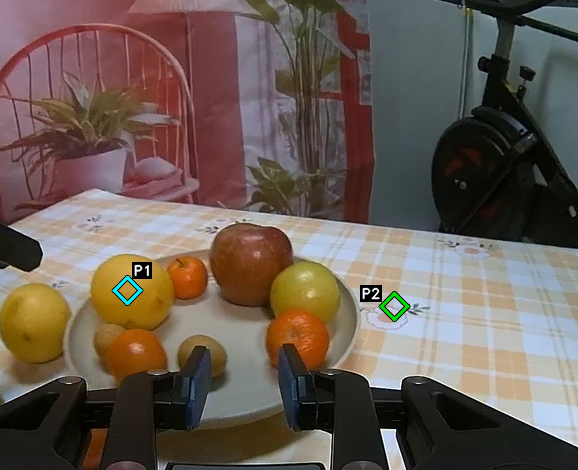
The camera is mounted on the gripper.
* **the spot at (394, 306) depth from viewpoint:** 30.5 cm
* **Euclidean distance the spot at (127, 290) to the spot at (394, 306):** 20.0 cm
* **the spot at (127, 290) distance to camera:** 24.8 cm
